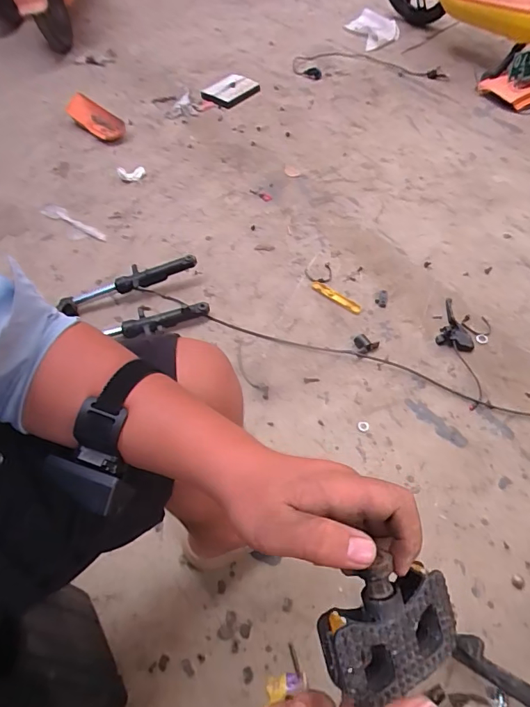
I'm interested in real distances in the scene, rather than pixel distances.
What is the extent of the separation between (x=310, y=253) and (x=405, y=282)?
0.28 metres

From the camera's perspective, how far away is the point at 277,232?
137.4 centimetres

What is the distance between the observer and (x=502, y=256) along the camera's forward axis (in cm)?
129.6

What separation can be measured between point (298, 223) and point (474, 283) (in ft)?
1.74

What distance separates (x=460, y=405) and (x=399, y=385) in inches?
5.47

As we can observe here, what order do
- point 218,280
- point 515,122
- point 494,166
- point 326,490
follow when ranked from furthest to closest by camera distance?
point 515,122 → point 494,166 → point 218,280 → point 326,490

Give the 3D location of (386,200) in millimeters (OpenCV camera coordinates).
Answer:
(389, -490, 1457)

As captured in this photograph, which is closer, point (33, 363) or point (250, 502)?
point (250, 502)

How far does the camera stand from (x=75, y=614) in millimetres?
721

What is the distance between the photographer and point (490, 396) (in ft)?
3.40

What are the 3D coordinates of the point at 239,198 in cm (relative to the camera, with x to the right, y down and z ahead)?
(-8.1, -49.5, 145.1)

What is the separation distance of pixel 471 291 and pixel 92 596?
1.13m

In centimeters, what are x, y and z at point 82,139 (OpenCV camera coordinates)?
(-66.4, -77.8, 165.2)

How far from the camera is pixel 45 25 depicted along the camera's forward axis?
6.329 feet

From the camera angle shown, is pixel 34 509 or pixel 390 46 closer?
pixel 34 509

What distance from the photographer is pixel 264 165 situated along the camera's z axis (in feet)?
5.18

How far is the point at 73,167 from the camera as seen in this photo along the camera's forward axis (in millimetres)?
1593

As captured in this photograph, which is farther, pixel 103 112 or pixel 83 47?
pixel 83 47

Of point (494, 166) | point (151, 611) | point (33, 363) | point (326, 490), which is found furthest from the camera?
point (494, 166)

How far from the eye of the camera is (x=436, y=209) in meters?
1.43

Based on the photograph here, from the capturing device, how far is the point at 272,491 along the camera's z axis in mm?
280

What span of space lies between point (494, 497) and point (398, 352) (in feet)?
1.24

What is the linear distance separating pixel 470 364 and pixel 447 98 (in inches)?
54.57
